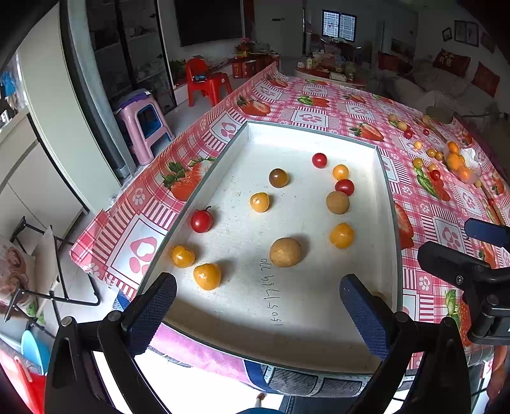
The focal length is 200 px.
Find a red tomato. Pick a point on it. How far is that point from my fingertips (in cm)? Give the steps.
Where the fingertips would meet: at (256, 269), depth ≈ 13.1 cm
Red tomato: at (200, 219), depth ≈ 18.9 cm
Forward = object depth - fingertip depth = 18.9 - 13.1 = 5.8 cm
Right of the fingertips ≈ -5.5 cm
Down from the fingertips ≈ -3.4 cm
Total distance = √(forward² + right² + down²) = √(5.8² + (-5.5)² + (-3.4)²) = 8.7 cm
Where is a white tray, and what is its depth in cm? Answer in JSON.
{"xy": [312, 334], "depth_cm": 13.7}
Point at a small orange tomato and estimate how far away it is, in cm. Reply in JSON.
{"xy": [183, 258], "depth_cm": 16.6}
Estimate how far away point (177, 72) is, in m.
1.542
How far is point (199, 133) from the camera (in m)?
0.261
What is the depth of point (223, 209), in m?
0.218
